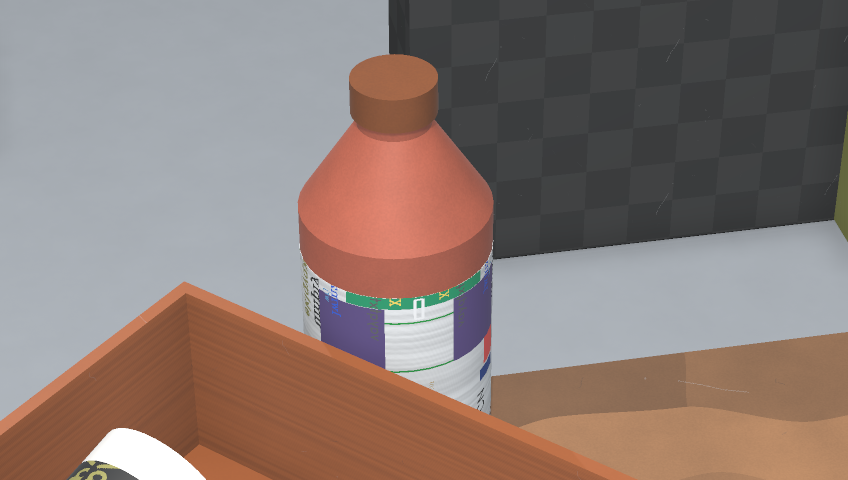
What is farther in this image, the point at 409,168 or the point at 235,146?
the point at 235,146

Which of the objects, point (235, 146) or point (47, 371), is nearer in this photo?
point (47, 371)

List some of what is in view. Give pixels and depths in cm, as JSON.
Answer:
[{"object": "bottle", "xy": [401, 238], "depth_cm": 71.8}]

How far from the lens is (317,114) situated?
253.9cm

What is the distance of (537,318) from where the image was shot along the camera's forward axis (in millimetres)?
2212

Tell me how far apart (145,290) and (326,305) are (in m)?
1.536

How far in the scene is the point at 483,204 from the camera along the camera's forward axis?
29.03 inches

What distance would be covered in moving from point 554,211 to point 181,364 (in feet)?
4.936

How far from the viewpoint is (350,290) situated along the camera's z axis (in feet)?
2.397

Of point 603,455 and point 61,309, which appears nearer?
point 603,455

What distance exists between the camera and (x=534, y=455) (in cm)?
70.5

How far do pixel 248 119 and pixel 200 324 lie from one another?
1.767 meters

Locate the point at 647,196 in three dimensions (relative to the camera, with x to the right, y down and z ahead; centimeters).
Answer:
(23.9, -4.6, 228.2)

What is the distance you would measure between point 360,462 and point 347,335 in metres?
0.050

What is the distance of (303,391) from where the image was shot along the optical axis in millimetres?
760

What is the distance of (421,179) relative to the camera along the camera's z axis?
2.359 ft

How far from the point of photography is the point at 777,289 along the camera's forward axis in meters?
2.251

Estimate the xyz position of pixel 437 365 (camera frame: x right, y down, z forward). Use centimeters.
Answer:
(0.5, 4.4, 74.9)
